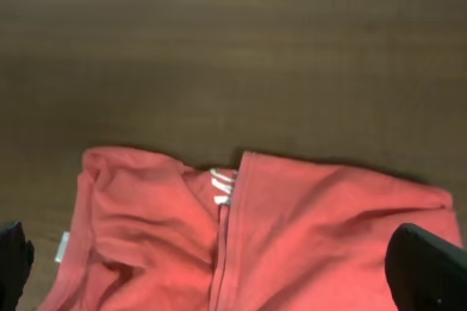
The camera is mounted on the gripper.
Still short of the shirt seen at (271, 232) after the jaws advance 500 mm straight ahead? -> No
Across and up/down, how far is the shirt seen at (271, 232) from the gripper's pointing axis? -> Right: 64 mm, down: 218 mm
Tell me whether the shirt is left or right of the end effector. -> Right
